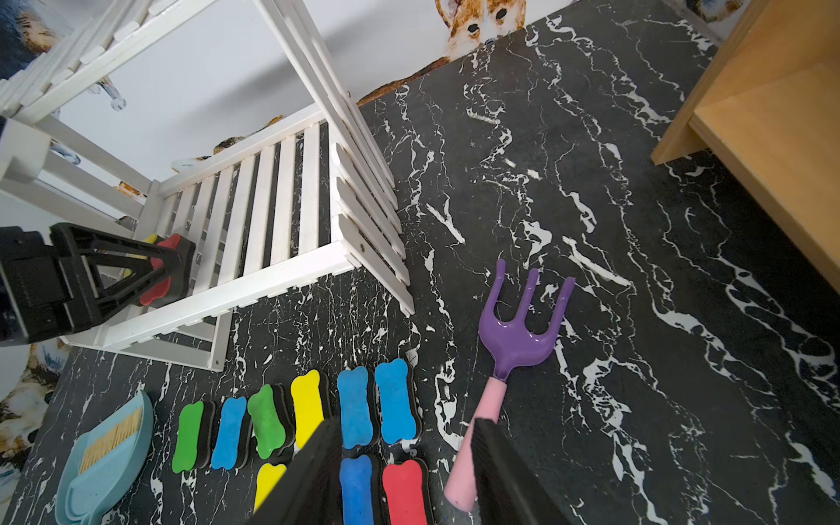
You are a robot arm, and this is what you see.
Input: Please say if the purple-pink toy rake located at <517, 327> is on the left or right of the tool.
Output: right
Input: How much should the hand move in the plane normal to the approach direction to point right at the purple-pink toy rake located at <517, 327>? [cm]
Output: right 10.8 cm, down 9.4 cm
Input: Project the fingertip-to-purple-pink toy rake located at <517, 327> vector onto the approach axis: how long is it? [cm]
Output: roughly 17.5 cm
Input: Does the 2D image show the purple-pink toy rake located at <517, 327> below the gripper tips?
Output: no
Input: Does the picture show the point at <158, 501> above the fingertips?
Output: no
